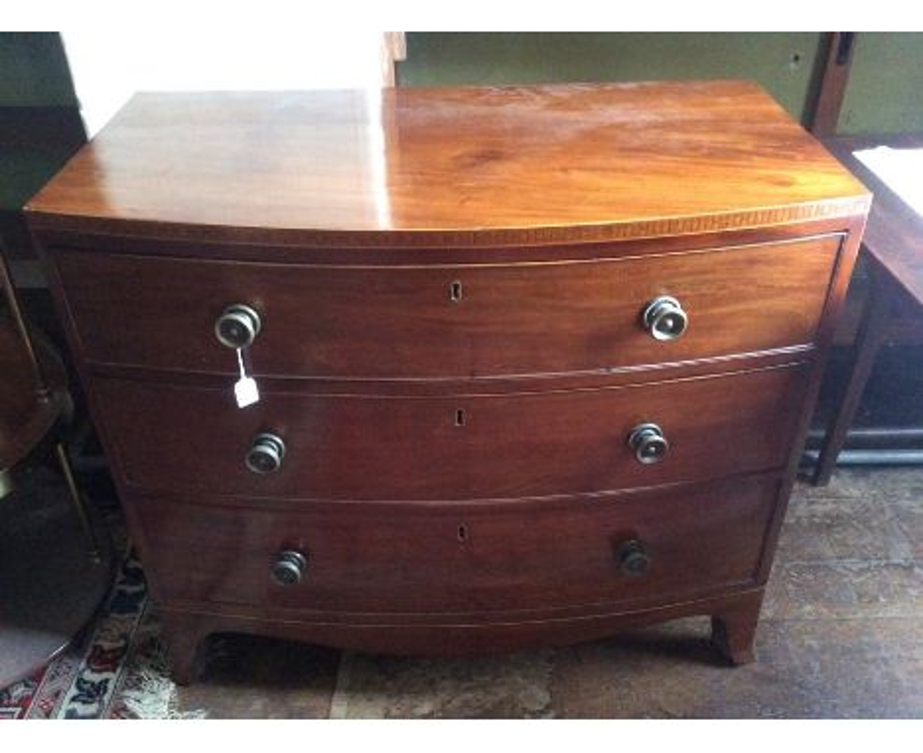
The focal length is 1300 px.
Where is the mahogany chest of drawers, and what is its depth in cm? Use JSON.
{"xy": [454, 353], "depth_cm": 155.7}
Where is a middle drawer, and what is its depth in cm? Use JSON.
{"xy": [450, 436], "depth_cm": 163.4}
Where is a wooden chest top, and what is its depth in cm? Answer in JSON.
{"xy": [448, 164], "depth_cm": 159.9}
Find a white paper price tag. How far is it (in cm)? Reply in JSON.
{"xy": [245, 387], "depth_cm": 156.4}
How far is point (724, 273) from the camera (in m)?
1.526
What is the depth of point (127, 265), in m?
1.522
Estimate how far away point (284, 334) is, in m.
1.552
